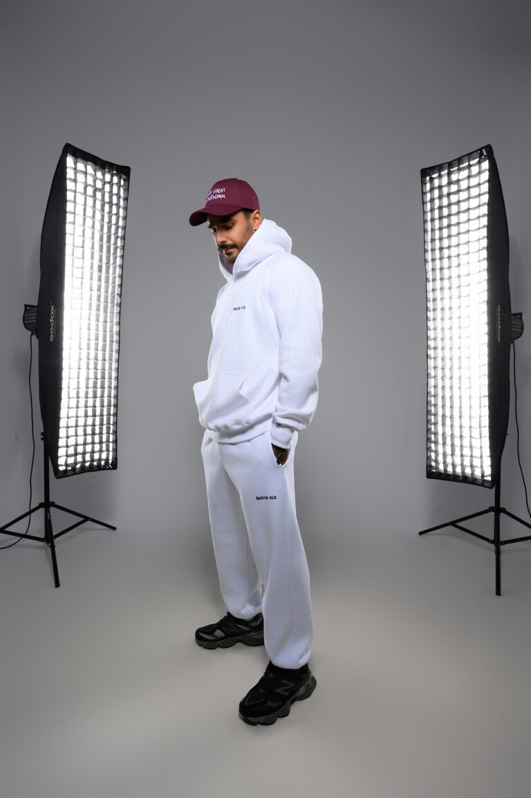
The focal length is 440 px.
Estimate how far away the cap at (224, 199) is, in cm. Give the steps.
Opposite edges: (189, 218), (258, 200)
True span parallel to the image plane ≈ 25.2 cm
Span in the image = √((258 − 189)² + (218 − 200)²) = 71 px
Depth = focal length × true span / span in the image = 440 × 25.2 / 71 = 156.2 cm
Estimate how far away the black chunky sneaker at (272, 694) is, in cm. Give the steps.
Opposite edges: (307, 664), (262, 726)
True span parallel to the image plane ≈ 24.8 cm
Span in the image = √((307 − 262)² + (726 − 664)²) = 77 px
Depth = focal length × true span / span in the image = 440 × 24.8 / 77 = 141.7 cm
